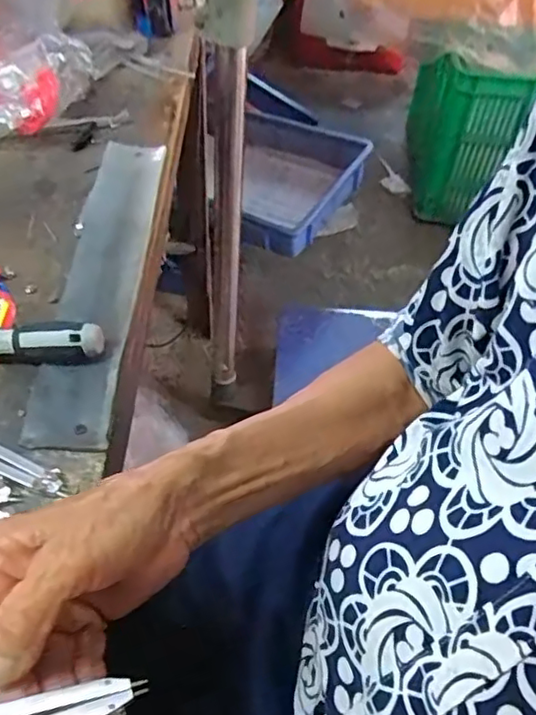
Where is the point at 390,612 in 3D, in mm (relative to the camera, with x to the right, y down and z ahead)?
(50, 104, 242)

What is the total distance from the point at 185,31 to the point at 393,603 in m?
0.72

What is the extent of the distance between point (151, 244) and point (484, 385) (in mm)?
306

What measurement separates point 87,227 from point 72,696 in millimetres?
374

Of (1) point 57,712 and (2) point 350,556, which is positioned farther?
(2) point 350,556

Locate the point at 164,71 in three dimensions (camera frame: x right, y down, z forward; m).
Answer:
(-0.115, -0.307, 0.722)

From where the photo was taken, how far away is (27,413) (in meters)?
0.37

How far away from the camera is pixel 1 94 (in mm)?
572

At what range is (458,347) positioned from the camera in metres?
0.32

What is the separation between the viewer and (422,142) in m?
1.80

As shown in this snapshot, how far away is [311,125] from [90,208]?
110.8 cm

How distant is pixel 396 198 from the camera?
1.85m

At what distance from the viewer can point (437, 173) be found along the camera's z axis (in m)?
1.76

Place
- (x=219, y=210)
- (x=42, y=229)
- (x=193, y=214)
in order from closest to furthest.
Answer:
(x=42, y=229) < (x=219, y=210) < (x=193, y=214)

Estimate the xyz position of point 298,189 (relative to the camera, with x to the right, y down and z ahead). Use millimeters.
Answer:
(60, -342, 1359)

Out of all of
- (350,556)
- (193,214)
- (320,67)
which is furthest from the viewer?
(320,67)

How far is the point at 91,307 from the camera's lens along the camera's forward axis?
1.449ft

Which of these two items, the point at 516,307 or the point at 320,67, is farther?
the point at 320,67

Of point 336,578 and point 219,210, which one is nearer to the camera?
point 336,578

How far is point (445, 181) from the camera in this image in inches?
70.46

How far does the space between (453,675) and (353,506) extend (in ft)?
0.32

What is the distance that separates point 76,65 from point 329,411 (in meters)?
0.47

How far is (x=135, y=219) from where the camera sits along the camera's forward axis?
0.51 meters
